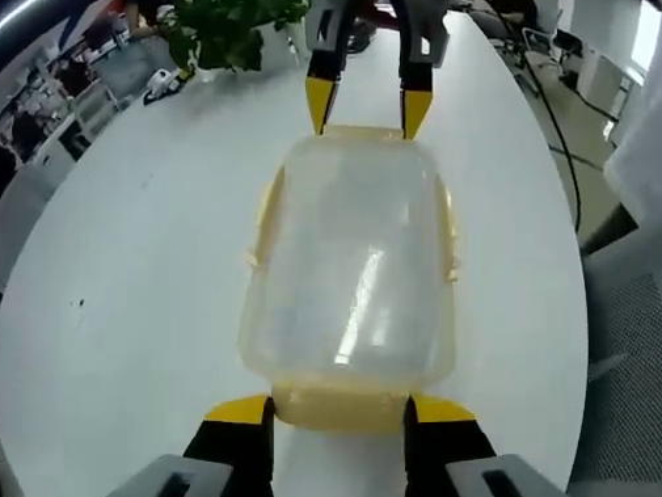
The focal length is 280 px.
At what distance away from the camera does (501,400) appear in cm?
15.6

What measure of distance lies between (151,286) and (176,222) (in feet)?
0.288

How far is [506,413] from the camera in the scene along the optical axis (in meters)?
0.149

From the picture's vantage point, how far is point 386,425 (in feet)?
0.333

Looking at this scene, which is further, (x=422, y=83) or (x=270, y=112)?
(x=270, y=112)

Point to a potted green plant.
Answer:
[233, 9]

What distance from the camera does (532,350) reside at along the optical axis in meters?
0.169

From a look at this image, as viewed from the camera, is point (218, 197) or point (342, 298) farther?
point (218, 197)

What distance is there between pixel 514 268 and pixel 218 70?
77.4cm

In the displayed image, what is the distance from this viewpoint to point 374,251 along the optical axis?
20.3cm

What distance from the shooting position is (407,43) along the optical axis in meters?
0.150

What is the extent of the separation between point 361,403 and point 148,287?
0.273m

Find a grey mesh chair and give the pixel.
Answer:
(653, 331)

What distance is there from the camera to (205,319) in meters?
0.232

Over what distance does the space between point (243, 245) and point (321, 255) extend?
105mm

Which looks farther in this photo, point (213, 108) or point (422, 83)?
point (213, 108)

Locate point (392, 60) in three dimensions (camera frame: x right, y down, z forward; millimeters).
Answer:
(122, -405, 486)

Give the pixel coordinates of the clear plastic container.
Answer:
[351,258]

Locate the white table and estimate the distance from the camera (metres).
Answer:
[122,304], 0.259 metres

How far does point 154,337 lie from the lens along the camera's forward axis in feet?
0.754

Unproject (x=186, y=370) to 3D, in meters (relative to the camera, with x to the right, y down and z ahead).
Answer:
(-0.132, 0.106, 0.207)
